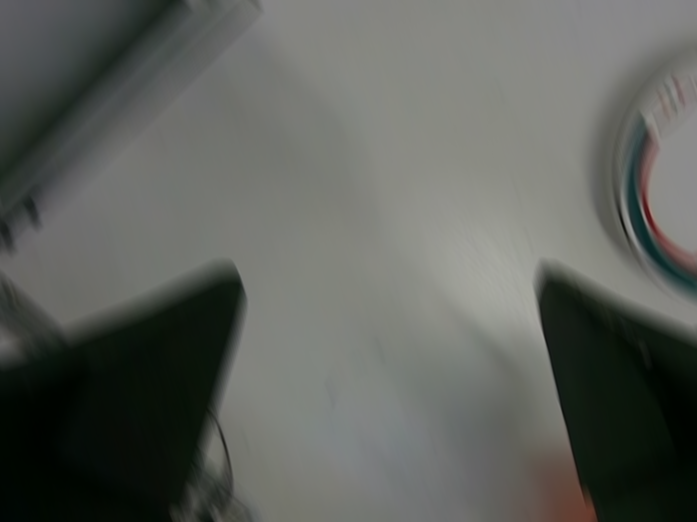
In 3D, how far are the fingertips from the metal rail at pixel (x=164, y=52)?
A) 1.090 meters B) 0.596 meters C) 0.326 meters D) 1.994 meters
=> C) 0.326 meters
